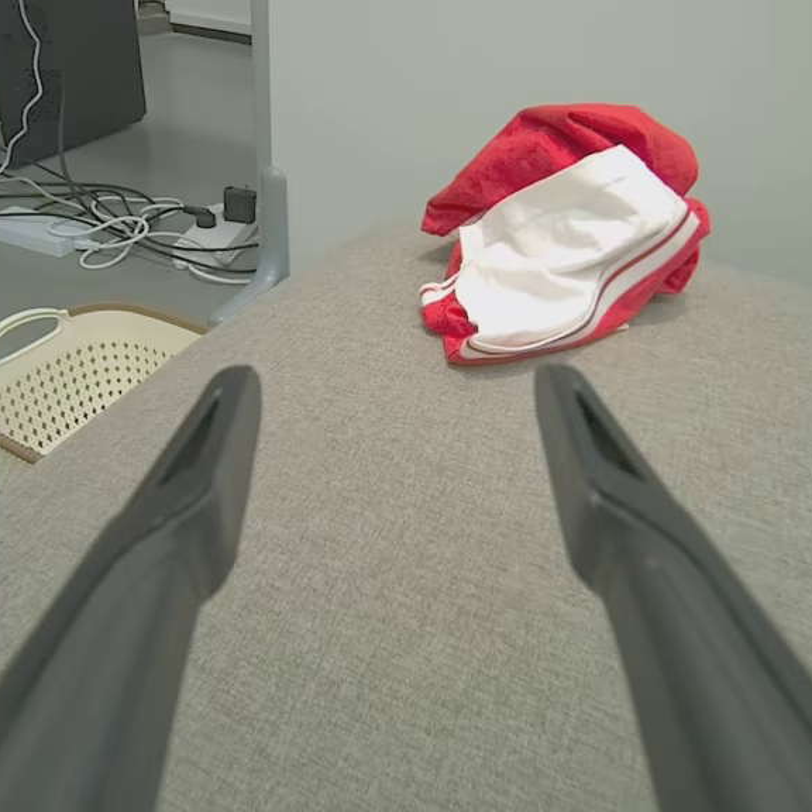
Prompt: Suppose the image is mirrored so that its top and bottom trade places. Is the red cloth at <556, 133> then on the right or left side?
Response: Right.

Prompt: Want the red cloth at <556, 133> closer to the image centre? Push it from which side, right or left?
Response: Right.

